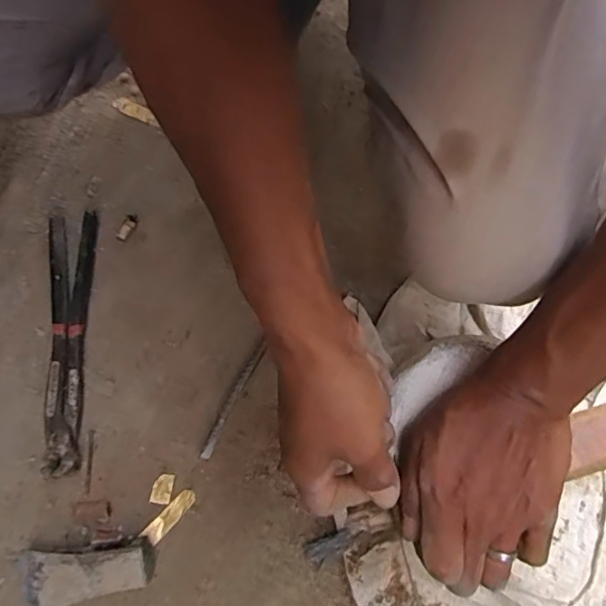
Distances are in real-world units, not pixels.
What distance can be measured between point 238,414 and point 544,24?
0.379 meters

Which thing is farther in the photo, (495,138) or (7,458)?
(7,458)

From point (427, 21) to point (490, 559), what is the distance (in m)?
0.305

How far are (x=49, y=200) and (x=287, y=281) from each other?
39.8cm

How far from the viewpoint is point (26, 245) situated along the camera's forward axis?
0.537 metres

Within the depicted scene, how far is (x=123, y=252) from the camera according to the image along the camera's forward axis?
53.6 cm

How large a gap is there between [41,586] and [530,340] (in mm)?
416

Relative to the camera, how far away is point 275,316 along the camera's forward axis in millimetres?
268

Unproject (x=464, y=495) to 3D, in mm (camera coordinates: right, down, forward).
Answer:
(90, 107, 298)

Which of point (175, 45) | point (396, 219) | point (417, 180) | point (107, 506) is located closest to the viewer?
point (175, 45)

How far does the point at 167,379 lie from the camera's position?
0.502m

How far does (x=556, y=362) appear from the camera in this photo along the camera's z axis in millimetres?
275

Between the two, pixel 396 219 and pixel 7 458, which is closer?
pixel 7 458

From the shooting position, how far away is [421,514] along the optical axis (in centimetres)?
30.9

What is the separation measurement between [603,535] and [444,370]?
19.5 centimetres

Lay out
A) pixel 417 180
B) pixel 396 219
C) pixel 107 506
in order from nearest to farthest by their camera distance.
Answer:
pixel 417 180, pixel 107 506, pixel 396 219

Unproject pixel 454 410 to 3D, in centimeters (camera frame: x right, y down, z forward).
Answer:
(8.9, 6.3, 31.2)

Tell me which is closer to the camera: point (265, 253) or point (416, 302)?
point (265, 253)

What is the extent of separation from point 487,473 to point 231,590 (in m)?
0.261

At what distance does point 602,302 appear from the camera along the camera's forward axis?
9.52 inches

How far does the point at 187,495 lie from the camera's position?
0.474m

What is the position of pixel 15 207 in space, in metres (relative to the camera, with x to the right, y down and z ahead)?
(-0.285, -0.095, 0.539)

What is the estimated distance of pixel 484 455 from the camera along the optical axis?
30.2 cm
